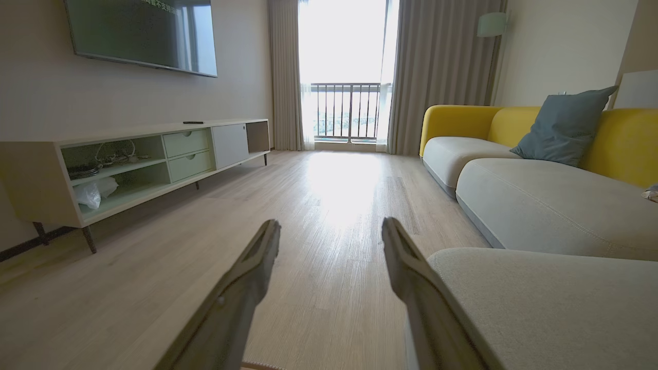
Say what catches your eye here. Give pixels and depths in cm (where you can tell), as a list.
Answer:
- balcony window (349, 108)
- low TV cabinet (139, 159): 134.0 cm
- blue-grey cushion (563, 126): 129.1 cm
- yellow-backed sofa (548, 188): 89.5 cm

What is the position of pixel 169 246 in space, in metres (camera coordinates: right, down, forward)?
(-0.734, 0.285, 1.177)

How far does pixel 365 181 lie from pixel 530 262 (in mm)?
1762

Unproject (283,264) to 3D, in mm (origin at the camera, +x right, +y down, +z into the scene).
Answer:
(-179, 323, 1038)

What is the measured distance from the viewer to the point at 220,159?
1878 millimetres

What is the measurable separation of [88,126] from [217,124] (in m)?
0.70

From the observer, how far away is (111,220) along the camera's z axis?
4.647 ft

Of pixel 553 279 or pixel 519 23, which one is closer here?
pixel 553 279

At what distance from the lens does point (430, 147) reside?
2.44 meters

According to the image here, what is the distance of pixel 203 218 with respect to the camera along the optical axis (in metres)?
1.47

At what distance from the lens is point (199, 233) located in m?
1.29

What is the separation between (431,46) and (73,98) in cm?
349.8

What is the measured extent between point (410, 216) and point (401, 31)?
2.74 m

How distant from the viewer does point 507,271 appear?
426 mm

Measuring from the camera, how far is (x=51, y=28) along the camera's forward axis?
1092 mm

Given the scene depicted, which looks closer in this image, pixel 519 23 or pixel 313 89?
pixel 519 23

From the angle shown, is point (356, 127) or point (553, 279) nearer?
point (553, 279)

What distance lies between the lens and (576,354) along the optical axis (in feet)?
0.89
